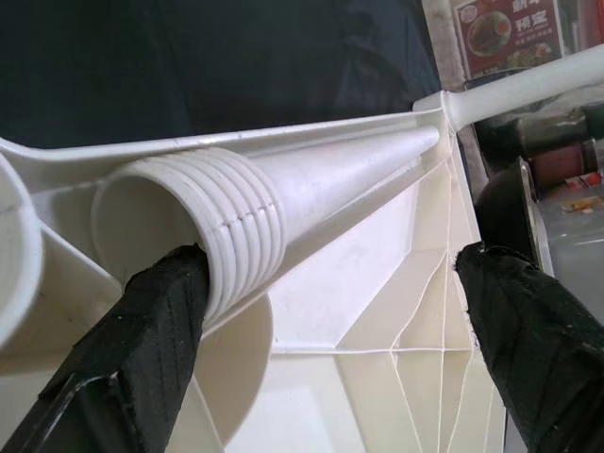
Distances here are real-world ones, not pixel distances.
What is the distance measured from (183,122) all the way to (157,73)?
0.020 meters

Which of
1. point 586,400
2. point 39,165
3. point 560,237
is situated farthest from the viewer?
point 560,237

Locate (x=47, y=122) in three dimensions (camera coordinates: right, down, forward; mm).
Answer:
(-70, -27, 104)

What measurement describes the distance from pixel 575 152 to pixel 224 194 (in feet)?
3.304

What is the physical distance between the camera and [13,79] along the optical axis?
0.100m

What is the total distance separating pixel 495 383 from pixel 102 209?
10.2cm

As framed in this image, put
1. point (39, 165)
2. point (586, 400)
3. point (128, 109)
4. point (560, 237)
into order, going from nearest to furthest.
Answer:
point (586, 400) → point (39, 165) → point (128, 109) → point (560, 237)

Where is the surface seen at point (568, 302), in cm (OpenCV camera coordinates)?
(5.0, 1.5, 7.1)

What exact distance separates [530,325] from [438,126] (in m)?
0.354

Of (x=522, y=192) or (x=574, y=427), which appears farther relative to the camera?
(x=522, y=192)

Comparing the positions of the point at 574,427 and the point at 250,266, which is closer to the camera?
the point at 574,427

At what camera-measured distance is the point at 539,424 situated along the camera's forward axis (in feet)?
0.228

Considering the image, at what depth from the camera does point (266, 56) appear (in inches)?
8.04

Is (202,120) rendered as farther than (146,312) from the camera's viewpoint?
Yes

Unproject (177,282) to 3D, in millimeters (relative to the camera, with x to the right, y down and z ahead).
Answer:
(-25, 12, 77)

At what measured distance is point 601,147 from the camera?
0.836 metres

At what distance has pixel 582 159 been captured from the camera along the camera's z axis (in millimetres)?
859

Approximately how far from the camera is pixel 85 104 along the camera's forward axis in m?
0.115

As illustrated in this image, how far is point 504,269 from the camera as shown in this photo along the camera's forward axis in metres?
0.083

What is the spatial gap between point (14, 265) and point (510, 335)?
0.095 m

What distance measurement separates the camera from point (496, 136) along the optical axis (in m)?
0.879

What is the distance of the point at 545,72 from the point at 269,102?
323mm

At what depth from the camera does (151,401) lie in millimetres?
67
